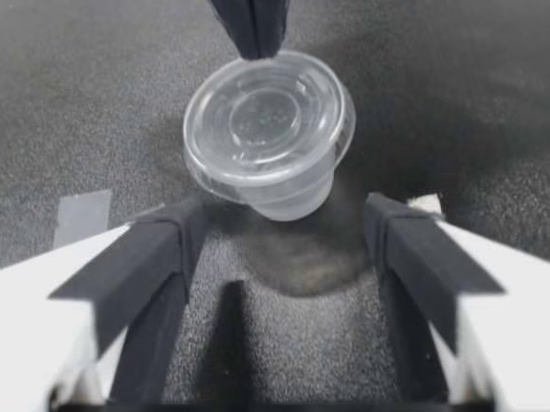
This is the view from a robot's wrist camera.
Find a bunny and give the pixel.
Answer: I don't see the bunny anywhere in the frame.
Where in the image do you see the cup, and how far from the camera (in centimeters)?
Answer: (x=268, y=132), 14.2 cm
